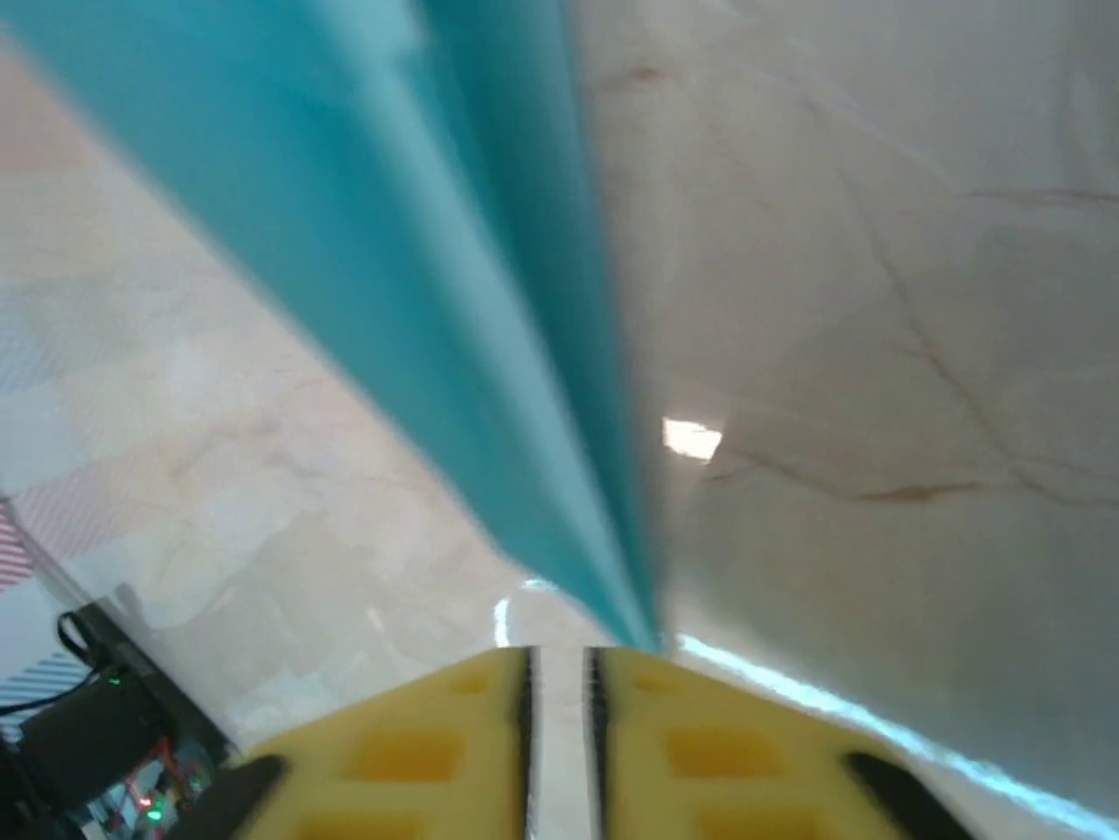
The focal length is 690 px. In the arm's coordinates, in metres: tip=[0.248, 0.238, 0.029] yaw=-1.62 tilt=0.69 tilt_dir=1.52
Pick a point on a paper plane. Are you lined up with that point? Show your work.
Paper plane: at (474, 298)
Going straight down, the gripper lands at: (639, 607)
Gap right in the image ≈ -0.029 m
Gap up in the image ≈ 0.044 m
Image right, in the arm's axes = (cos(yaw), sin(yaw)) = (cos(-1.62), sin(-1.62)) = (-0.049, -0.999)
Image up, in the arm's axes = (-sin(yaw), cos(yaw)) = (0.999, -0.049)
Move = gap right × image right + gap up × image up = -0.029 × (-0.049, -0.999) + 0.044 × (0.999, -0.049) = (0.045, 0.027) m
Goal = tip + move = (0.248, 0.238) + (0.045, 0.027) = (0.293, 0.265) m
Distance to move = √(0.045² + 0.027²) = 0.052 m
Lined up (within 0.02 m)? 0.052 ≥ 0.02, so no
